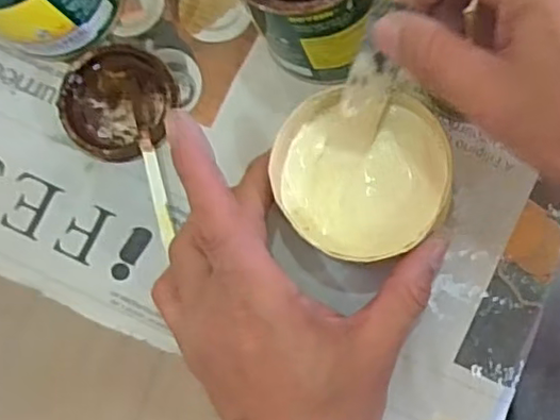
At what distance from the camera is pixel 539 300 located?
30.6cm

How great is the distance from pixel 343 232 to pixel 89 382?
0.702 metres

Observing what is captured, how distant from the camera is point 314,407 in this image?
27.2 cm

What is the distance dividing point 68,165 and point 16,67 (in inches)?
2.47

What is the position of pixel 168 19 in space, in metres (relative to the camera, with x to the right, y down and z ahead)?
(-0.055, -0.102, 0.384)

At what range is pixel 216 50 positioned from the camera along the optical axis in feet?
1.232

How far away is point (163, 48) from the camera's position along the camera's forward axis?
381mm

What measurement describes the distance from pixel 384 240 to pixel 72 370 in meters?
0.738

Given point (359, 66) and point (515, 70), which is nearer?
point (515, 70)

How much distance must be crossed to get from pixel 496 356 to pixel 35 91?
0.285m

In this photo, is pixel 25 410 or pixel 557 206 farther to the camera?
pixel 25 410

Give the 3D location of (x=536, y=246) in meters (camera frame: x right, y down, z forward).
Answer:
(0.131, 0.018, 0.308)

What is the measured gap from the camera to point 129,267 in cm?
36.3

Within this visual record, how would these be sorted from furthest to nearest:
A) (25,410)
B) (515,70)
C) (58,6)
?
(25,410), (58,6), (515,70)

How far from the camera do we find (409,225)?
1.029 ft

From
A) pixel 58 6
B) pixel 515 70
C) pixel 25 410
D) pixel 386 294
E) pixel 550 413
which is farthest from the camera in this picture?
pixel 25 410

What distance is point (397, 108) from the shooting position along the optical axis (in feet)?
1.024

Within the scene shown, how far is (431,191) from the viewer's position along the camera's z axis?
30.8 cm

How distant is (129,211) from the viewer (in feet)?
1.211

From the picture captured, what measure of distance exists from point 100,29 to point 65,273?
0.133 metres

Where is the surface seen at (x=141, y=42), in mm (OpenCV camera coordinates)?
(-69, -89, 385)

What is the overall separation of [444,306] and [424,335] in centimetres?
1.8
